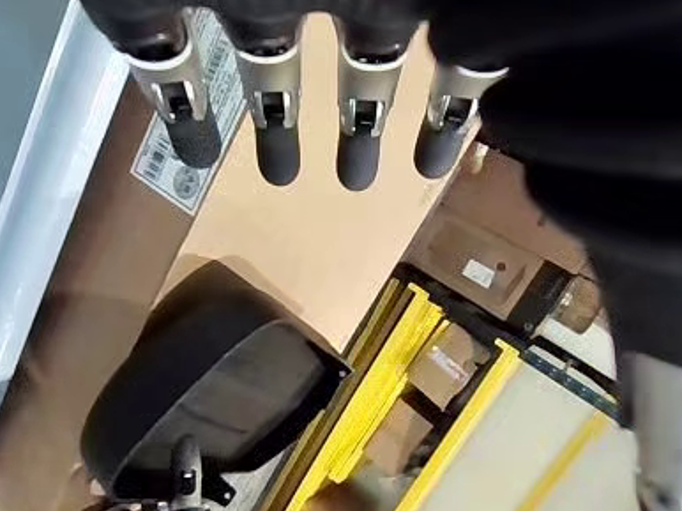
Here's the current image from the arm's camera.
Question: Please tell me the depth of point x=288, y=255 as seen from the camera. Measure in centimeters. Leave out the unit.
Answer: 37.3

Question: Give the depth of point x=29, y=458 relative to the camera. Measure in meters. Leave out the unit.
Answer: 0.304

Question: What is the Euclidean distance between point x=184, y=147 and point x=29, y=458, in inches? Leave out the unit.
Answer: 10.0

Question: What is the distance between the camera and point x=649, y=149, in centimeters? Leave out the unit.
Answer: 5.4

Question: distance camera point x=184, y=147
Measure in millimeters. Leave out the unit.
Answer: 151

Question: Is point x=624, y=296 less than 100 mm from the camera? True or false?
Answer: true

